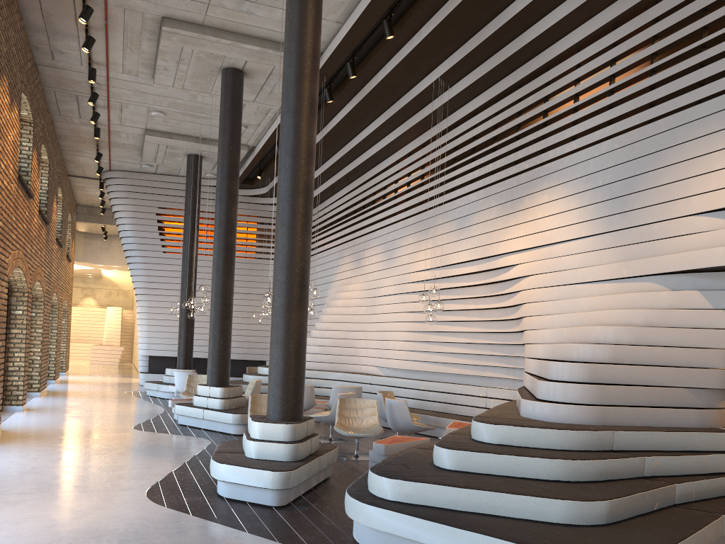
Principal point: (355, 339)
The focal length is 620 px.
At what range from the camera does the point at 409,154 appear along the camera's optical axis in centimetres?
1209

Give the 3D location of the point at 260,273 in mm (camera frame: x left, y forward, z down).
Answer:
(2835, 18619, -1983)

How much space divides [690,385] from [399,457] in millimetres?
2681

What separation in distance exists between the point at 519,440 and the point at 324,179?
11766mm

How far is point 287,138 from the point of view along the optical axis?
6.25 m

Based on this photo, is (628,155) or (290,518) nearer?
(290,518)

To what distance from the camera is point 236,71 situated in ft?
34.1

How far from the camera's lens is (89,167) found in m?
17.6

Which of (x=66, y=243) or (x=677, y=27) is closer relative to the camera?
(x=677, y=27)

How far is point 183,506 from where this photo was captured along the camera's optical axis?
555cm

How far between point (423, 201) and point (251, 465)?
699 cm

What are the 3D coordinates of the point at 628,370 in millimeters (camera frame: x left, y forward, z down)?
(-2434, 5563, 272)

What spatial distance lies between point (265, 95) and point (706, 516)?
998cm

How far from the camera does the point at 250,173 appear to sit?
17168mm

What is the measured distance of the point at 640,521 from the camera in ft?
14.2

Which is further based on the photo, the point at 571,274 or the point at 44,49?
the point at 44,49

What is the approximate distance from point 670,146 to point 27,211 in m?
10.0

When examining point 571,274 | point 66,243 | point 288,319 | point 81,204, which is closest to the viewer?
point 288,319

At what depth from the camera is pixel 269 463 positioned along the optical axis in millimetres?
5870

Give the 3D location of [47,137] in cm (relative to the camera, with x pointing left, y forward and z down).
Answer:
(644, 1305, -422)

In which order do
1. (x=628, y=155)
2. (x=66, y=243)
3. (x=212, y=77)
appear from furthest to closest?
1. (x=66, y=243)
2. (x=212, y=77)
3. (x=628, y=155)

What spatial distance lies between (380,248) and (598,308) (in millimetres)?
6679

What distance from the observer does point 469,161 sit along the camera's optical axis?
9.98m
